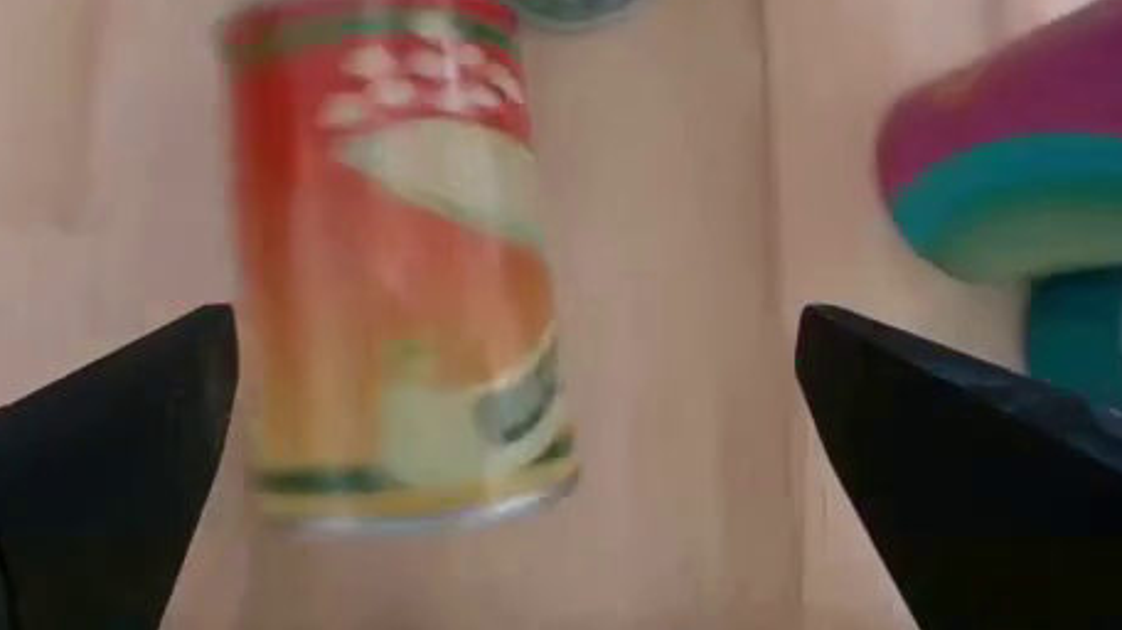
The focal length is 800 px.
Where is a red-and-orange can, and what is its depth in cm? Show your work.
Pixel: (394, 252)
Opposite edges: (239, 259), (536, 241)
Size in pixels = sqrt((536 - 239)^2 + (259 - 241)^2) = 298 px
Actual size: about 5.5 cm
Depth = focal length * actual size / size in pixels = 800 * 5.5 / 298 = 14.8 cm
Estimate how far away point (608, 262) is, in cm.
21.1
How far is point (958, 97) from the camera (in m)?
0.201
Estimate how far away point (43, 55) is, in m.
0.201
